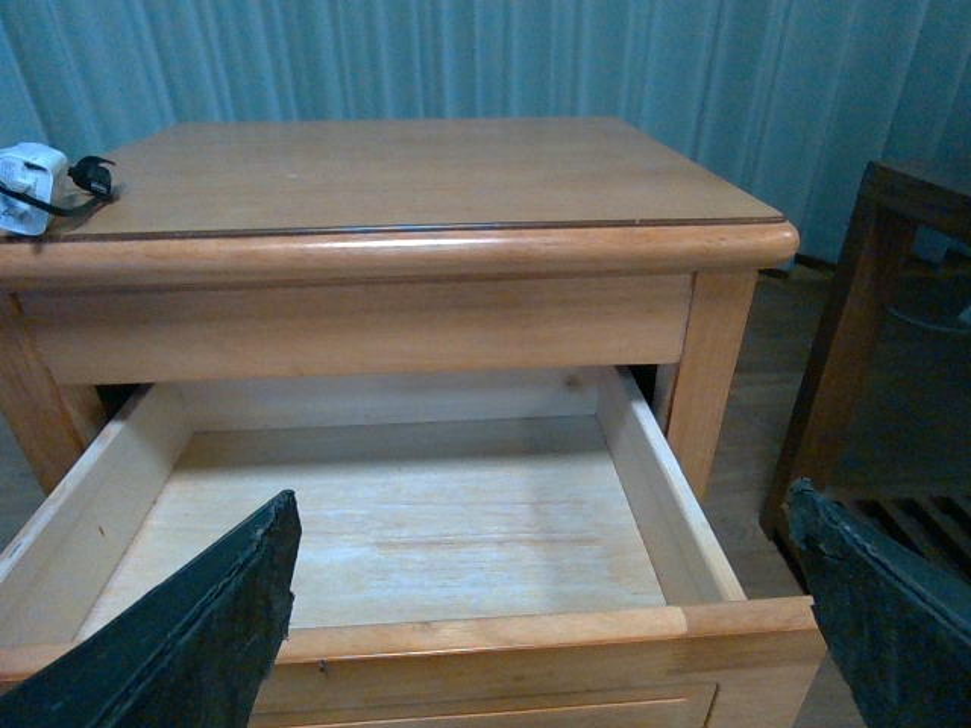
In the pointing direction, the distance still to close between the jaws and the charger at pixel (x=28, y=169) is 24cm.
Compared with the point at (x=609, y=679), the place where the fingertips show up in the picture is higher.
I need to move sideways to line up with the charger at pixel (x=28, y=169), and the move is 24cm left.
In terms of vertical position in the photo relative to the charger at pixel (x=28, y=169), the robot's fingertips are further down.
